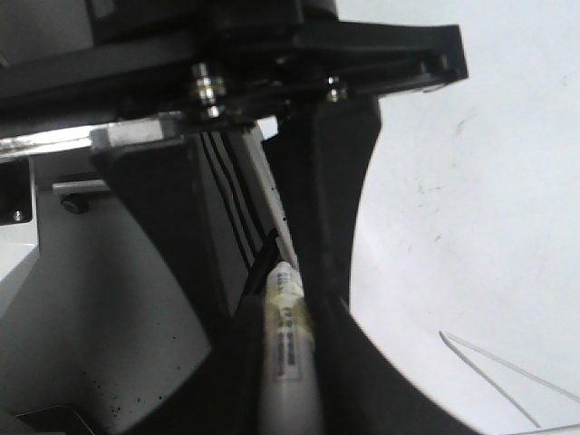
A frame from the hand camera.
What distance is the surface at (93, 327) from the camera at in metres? 1.113
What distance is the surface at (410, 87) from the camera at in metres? 0.139
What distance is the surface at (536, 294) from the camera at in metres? 0.275
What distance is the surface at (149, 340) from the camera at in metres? 1.125
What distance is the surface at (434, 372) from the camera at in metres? 0.287
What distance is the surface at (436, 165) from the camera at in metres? 0.332
